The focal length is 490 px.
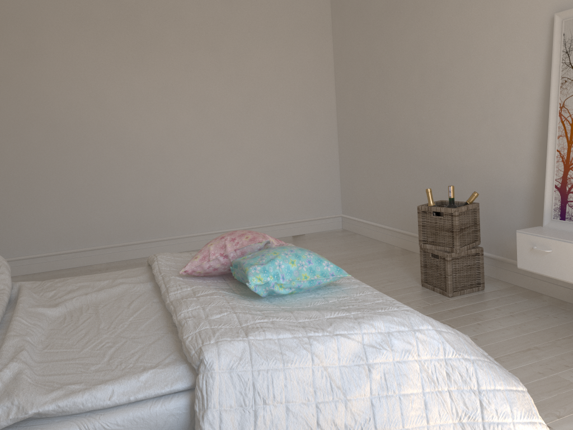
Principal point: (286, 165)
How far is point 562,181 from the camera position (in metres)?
2.63

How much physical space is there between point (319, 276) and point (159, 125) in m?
3.21

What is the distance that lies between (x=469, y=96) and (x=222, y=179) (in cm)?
239

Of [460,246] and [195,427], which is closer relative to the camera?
[195,427]

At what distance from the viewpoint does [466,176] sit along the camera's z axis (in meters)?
3.47

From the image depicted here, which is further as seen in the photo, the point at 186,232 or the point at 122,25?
the point at 186,232

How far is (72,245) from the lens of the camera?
4264 millimetres

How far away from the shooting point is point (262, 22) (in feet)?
15.9

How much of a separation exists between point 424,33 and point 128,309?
3.02m

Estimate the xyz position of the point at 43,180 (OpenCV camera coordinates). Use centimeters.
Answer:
(-205, 13, 416)

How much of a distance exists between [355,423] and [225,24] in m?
4.06

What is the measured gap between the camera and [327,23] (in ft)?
16.7

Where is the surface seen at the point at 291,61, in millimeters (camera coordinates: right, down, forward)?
(53, -1039, 4966)

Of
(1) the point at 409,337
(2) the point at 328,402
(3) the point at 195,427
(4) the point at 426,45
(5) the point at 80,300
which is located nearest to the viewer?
(3) the point at 195,427

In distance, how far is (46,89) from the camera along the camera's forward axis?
4146 millimetres

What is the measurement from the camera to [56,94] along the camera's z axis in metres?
4.18

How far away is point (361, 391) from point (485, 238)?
93.6 inches

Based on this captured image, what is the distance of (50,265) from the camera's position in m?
4.19

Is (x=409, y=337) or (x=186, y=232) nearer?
(x=409, y=337)

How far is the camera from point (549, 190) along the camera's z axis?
269 centimetres

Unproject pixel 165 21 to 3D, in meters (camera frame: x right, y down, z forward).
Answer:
(-1.10, -1.31, 4.49)

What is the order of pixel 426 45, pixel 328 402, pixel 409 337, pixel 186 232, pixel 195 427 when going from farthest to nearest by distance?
pixel 186 232 → pixel 426 45 → pixel 409 337 → pixel 328 402 → pixel 195 427

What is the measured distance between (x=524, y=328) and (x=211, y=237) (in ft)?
9.66
